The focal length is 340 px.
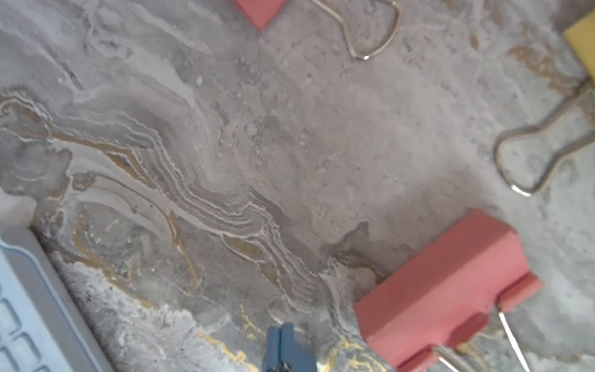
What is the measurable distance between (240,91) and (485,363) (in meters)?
0.117

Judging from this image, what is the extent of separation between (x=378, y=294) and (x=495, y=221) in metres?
0.040

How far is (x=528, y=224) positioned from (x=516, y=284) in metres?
0.020

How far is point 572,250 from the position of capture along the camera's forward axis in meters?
0.109

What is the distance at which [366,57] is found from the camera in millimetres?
112

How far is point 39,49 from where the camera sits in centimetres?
12.2

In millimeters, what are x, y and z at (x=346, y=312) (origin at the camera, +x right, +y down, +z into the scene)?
(16, 41, 116)

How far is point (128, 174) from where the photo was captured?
12.1cm

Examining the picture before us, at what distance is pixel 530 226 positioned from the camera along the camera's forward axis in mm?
110

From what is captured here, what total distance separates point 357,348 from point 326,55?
0.093 metres

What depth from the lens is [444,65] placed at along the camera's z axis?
11.0cm

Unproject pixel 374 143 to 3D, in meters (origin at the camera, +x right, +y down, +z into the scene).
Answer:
(0.025, -0.012, 0.113)

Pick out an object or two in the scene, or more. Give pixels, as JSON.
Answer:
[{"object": "blue clip", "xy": [286, 368]}]

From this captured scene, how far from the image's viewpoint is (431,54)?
0.110 meters

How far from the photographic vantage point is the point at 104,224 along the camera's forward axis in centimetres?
12.3
